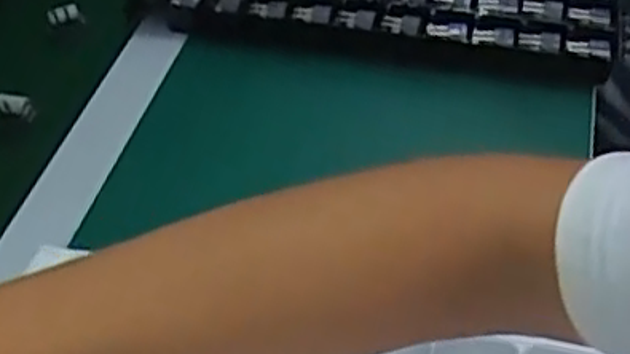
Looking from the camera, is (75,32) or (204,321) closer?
(204,321)

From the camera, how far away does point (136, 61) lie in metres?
0.71

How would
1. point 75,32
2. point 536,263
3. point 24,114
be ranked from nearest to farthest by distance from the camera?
point 536,263
point 24,114
point 75,32

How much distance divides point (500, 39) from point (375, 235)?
31.6cm

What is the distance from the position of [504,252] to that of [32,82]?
0.43 m

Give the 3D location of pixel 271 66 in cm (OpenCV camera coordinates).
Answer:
(-3.1, -8.2, 68.1)

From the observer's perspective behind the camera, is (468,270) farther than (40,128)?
No

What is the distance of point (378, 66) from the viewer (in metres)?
0.66

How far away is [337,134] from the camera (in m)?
0.71

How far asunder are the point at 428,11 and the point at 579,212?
36.0 centimetres

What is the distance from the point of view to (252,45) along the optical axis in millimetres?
673

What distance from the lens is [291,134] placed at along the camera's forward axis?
2.365ft

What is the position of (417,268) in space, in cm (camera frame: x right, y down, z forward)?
(3.9, 3.5, 35.4)

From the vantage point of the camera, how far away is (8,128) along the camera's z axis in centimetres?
63.8

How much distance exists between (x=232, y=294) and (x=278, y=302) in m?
0.02

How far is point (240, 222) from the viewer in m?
0.37

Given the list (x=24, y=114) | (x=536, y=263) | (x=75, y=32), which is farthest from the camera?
(x=75, y=32)

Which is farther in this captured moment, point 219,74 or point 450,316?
point 219,74

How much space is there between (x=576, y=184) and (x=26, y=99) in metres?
0.42

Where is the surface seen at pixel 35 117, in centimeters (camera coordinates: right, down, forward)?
(-18.8, -4.1, 64.1)

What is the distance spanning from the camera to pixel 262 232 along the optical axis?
14.27 inches

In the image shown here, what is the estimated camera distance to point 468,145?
0.69m

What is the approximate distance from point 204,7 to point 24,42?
0.14 meters
